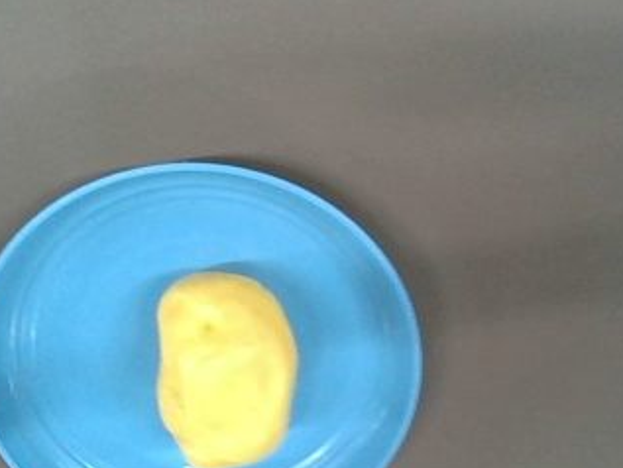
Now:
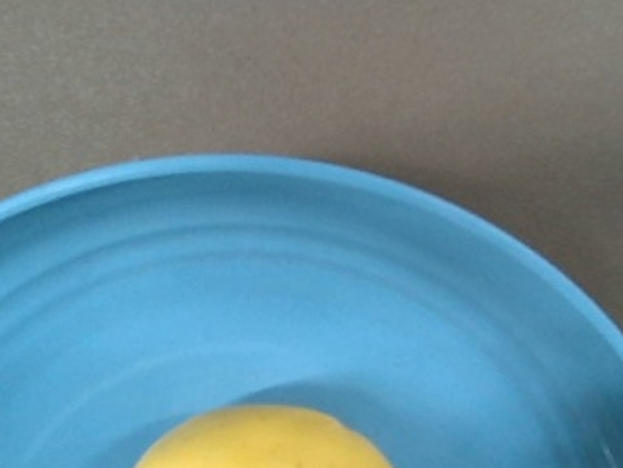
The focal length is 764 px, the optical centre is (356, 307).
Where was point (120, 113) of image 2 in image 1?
[169, 122]
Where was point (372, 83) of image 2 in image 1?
[293, 124]
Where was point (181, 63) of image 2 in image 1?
[202, 103]
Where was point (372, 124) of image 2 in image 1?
[291, 143]
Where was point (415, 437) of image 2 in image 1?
[294, 291]
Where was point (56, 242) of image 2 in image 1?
[136, 185]
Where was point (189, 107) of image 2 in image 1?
[203, 124]
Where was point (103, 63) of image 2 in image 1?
[163, 98]
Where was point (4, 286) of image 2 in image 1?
[109, 201]
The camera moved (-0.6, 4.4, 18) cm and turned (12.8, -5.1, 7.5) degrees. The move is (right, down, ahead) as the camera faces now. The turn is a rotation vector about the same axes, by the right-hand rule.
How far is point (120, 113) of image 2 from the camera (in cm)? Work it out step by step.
Same point in image 1: (169, 122)
Lens distortion: small
With the camera's turn undone = (169, 122) rotated by (-12.8, 5.1, -7.5) degrees = (233, 318)
Disparity in y = 318 − 113 = 205 px
Pixels from centre = 318 − 307 = 11 px
Depth = (focal length × move down − pixels from centre × move ahead) / disparity = (764 × 4.4 − 11 × 18) / 205 = (3361.6 − 198) / 205 = 3163.6 / 205 = 15.4 cm
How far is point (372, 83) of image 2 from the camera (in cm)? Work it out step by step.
Same point in image 1: (293, 124)
Lens distortion: small
With the camera's turn undone = (293, 124) rotated by (-12.8, 5.1, -7.5) degrees = (350, 303)
Disparity in y = 303 − 83 = 220 px
Pixels from centre = 303 − 307 = -4 px
Depth = (focal length × move down − pixels from centre × move ahead) / disparity = (764 × 4.4 − (-4) × 18) / 220 = (3361.6 − (-72)) / 220 = 3433.6 / 220 = 15.6 cm
